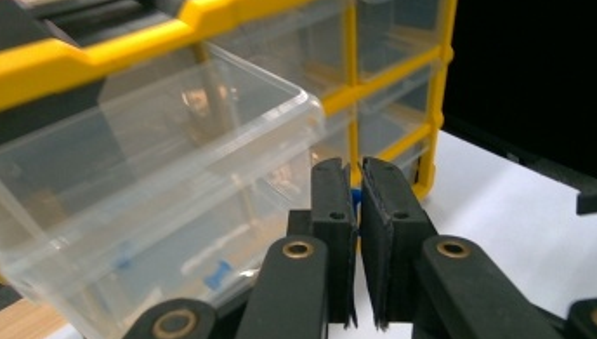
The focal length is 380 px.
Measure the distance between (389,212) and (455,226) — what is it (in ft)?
1.385

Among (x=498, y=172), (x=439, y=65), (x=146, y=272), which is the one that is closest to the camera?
(x=146, y=272)

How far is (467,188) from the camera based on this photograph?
19.81 inches

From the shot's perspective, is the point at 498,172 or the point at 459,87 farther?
the point at 459,87

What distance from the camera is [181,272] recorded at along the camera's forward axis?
16.8 centimetres

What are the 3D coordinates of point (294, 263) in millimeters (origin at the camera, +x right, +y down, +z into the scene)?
(-1, 16, 66)

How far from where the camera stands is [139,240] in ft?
0.401

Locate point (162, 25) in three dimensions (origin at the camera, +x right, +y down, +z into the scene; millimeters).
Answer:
(-71, -76, 200)

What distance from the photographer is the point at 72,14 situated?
0.730 ft

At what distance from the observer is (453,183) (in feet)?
1.687

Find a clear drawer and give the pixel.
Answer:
(143, 176)

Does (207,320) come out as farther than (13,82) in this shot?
No

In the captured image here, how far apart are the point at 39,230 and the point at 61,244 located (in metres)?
0.082

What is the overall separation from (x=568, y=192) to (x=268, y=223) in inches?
18.28

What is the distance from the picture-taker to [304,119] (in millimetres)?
150

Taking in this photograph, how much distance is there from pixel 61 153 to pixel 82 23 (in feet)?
0.323

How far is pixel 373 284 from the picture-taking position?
0.084 meters

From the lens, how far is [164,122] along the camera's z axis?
0.194 metres
